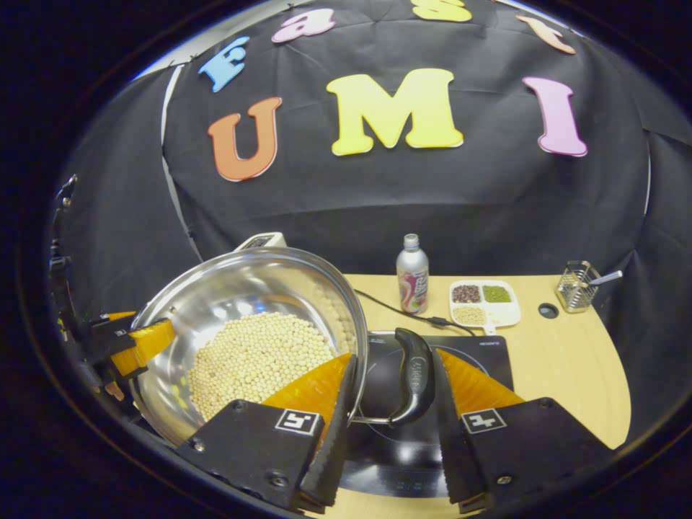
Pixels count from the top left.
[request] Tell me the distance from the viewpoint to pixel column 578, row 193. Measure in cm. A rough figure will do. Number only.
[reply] 39
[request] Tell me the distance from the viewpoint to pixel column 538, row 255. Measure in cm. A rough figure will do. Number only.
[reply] 55
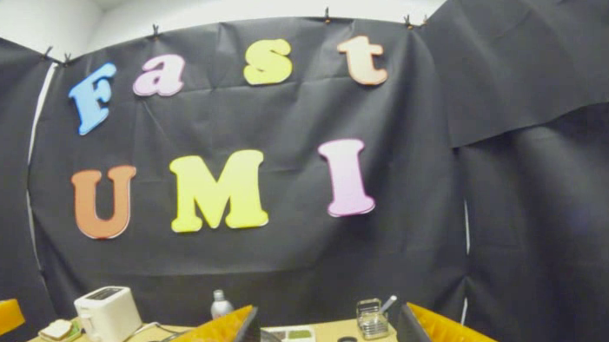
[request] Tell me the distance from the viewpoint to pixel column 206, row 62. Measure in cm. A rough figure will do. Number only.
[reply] 115
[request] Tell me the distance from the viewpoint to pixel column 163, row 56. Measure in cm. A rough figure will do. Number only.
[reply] 116
